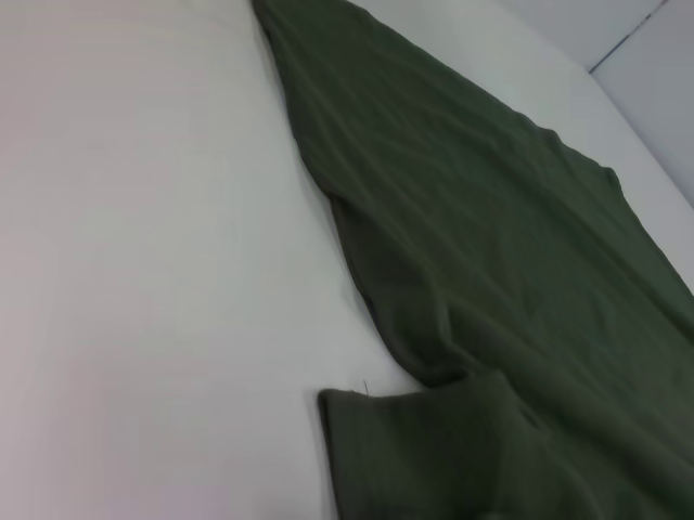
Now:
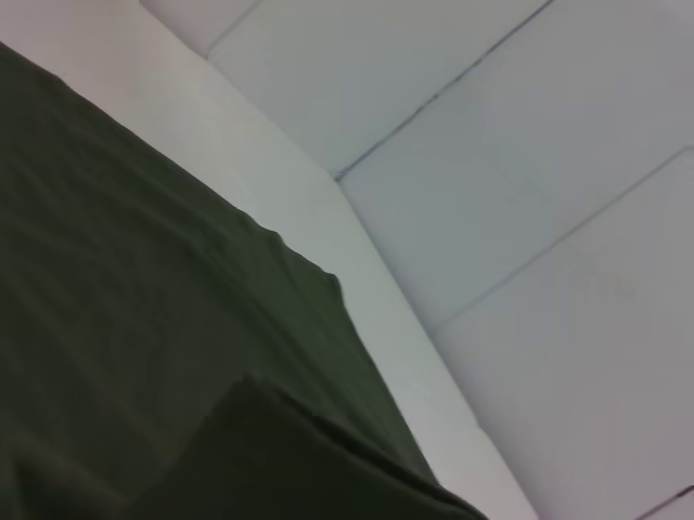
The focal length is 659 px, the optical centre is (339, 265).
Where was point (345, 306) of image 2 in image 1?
[624, 198]
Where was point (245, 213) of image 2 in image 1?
[522, 115]
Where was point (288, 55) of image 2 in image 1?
out of view
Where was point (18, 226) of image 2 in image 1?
[376, 139]
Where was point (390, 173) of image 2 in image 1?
[654, 57]
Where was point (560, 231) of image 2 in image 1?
out of view
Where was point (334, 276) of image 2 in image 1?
[610, 169]
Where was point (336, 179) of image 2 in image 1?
[590, 71]
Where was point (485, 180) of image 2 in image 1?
out of view
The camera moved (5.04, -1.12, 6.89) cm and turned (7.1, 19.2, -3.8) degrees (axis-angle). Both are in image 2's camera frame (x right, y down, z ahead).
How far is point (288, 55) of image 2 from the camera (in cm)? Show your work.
Match in image 1: out of view, so can't triangulate
Estimated depth: about 107.6 cm
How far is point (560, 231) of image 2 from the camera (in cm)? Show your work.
Match in image 1: out of view, so can't triangulate
Estimated depth: about 106.2 cm
